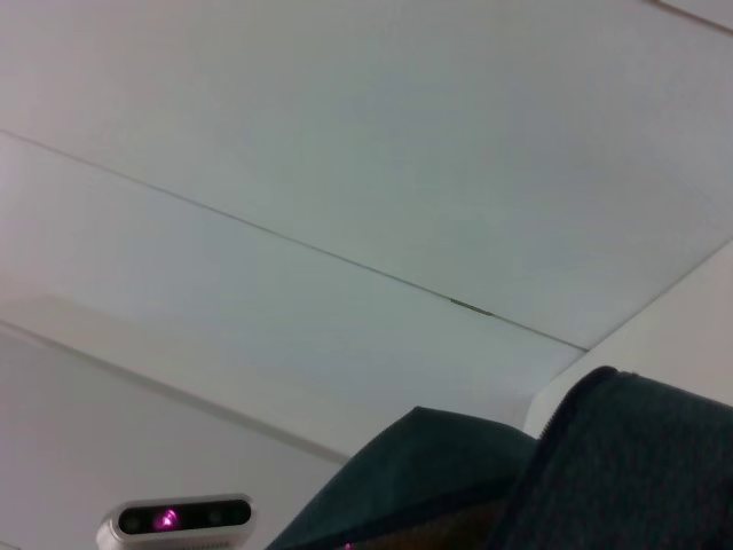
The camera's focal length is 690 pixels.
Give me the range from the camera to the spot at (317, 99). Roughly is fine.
about 52 centimeters
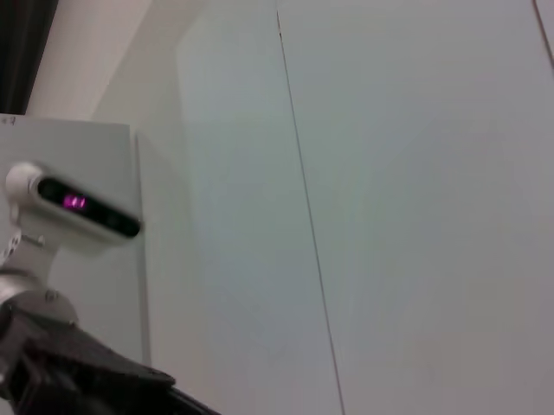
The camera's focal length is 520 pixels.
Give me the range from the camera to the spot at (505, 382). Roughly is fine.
about 51 centimeters
